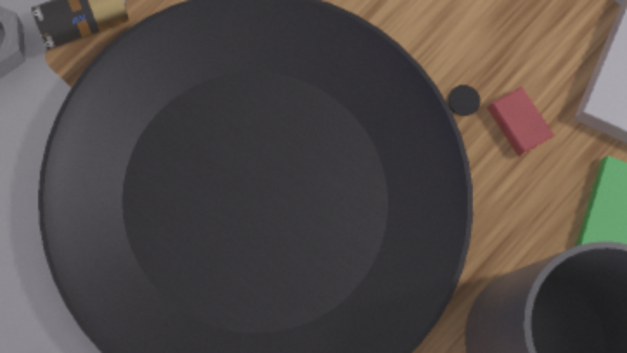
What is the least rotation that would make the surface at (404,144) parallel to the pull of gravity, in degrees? 70
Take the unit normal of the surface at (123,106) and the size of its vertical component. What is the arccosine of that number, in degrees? 21
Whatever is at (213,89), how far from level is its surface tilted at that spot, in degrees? 0
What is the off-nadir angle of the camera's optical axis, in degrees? 14
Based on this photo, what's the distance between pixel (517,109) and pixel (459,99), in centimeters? 3
